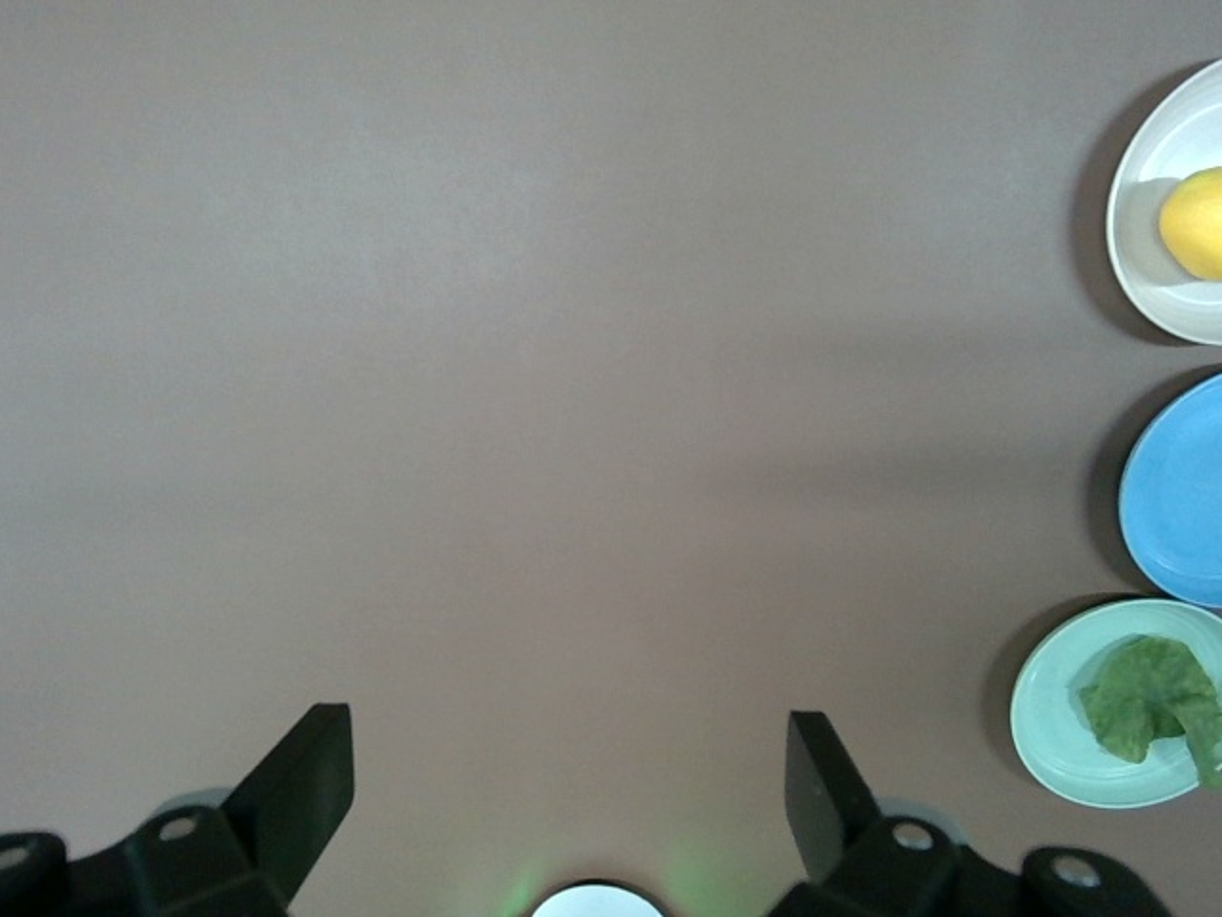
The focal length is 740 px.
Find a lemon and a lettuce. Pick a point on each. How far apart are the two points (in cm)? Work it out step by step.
Lemon: pixel (1192, 224), depth ≈ 49.3 cm
Lettuce: pixel (1154, 700), depth ≈ 62.3 cm
Gap across the image ≈ 36.8 cm
Depth gap = 62.3 - 49.3 = 13.0 cm
Distance = sqrt(gap across the image^2 + depth gap^2) = sqrt(36.8^2 + 13.0^2) = 39.0 cm
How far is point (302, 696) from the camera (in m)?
0.67
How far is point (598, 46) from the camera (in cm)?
52.7
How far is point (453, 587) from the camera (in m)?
0.64
